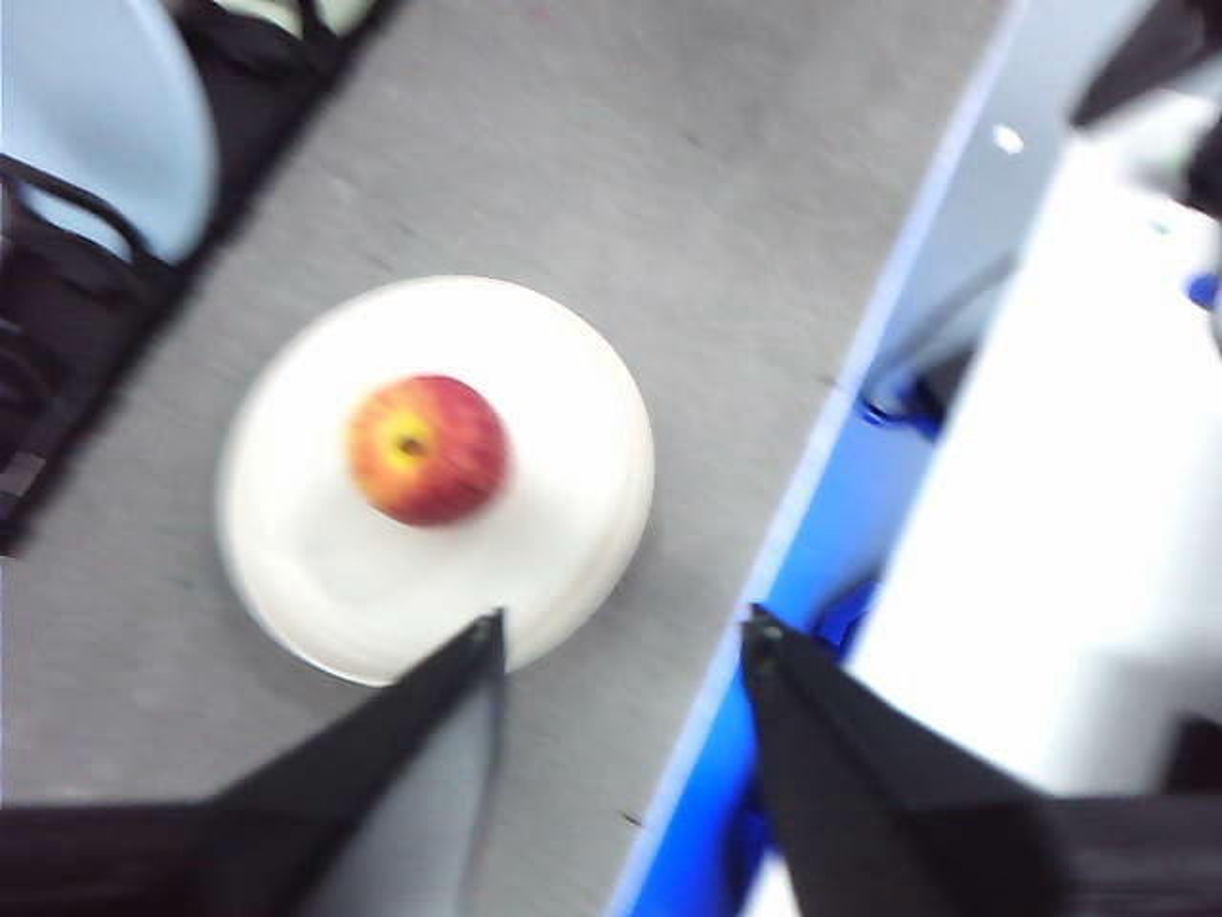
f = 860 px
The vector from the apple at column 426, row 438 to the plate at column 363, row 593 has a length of 9.1 centimetres.
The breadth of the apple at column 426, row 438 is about 6.7 centimetres.
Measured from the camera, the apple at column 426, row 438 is 36.3 centimetres away.
